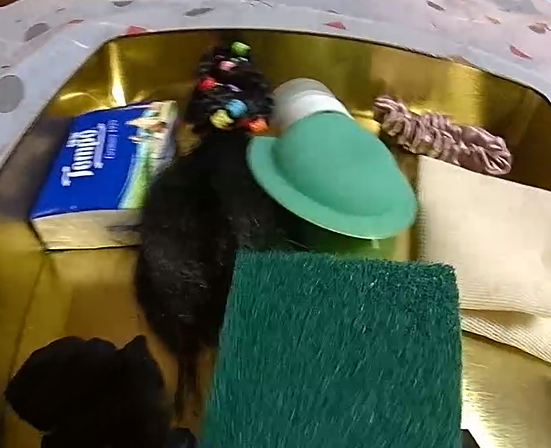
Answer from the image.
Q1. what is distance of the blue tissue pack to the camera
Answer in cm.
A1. 16.4 cm

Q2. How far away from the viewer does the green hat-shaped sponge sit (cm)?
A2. 15.7 cm

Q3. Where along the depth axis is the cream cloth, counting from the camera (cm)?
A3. 15.0 cm

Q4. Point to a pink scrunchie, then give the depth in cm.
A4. (443, 138), 21.9 cm

